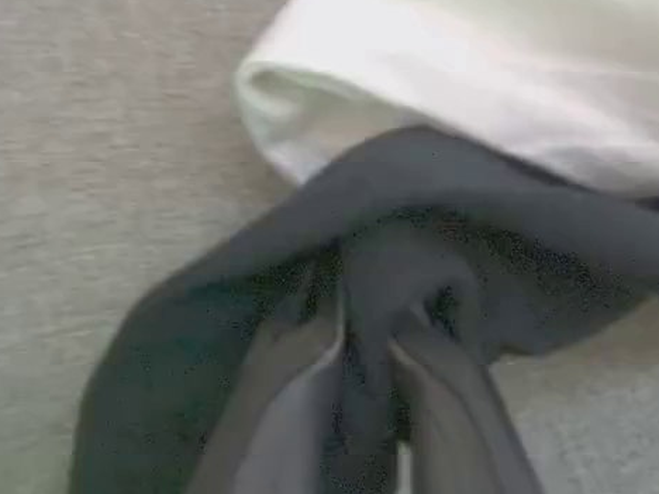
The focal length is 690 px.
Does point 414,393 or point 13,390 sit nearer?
point 414,393

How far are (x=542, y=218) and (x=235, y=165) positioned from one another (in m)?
0.071

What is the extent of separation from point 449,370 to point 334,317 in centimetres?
1.8

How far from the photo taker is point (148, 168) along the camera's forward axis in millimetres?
143

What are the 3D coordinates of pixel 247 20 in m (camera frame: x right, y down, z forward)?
(-0.019, -0.054, 0.159)

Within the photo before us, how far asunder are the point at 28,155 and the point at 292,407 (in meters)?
0.089

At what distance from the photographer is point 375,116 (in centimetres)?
11.3

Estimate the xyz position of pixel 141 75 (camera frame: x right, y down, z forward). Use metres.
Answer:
(-0.041, -0.038, 0.150)

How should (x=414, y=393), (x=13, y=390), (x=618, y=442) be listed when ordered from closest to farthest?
(x=414, y=393)
(x=13, y=390)
(x=618, y=442)

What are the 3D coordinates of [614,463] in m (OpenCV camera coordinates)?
(0.060, 0.046, 0.148)

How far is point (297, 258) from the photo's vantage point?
0.098 metres

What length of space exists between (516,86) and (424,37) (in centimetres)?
1.6

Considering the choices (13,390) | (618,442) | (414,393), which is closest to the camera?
(414,393)

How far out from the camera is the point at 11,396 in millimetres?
120

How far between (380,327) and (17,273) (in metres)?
0.074

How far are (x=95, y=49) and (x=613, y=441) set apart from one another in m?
0.141

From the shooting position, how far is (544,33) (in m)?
0.103

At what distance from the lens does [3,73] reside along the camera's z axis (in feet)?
0.464

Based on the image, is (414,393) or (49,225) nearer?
(414,393)

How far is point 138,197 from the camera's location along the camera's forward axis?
14.0 cm

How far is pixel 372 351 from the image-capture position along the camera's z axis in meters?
0.088

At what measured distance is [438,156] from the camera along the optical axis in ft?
0.338
